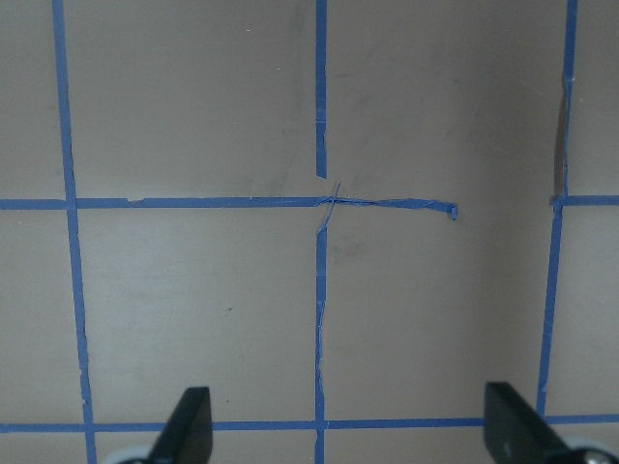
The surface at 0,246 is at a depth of 0.44 meters.
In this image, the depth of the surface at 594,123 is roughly 0.44 meters.
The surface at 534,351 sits 0.47 meters from the camera.
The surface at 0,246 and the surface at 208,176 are 0.22 meters apart.
